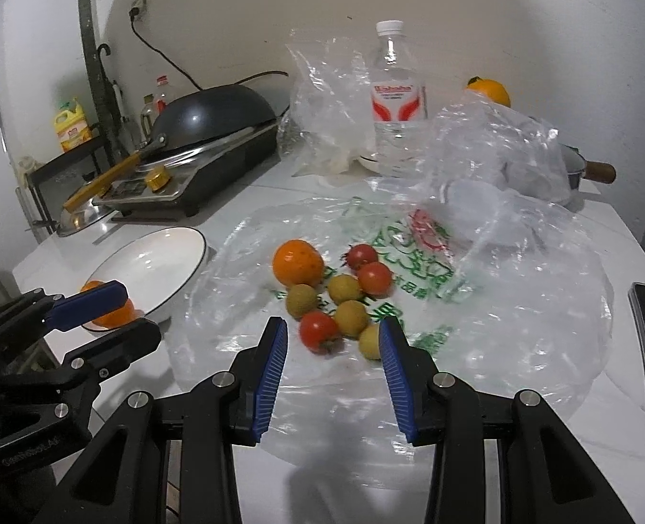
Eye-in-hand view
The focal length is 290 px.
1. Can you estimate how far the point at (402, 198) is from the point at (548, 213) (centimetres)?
13.3
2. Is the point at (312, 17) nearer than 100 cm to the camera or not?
Yes
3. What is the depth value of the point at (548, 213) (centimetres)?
19.0
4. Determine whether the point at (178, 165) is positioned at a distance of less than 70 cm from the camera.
Yes
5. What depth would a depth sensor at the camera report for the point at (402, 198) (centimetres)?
24.9
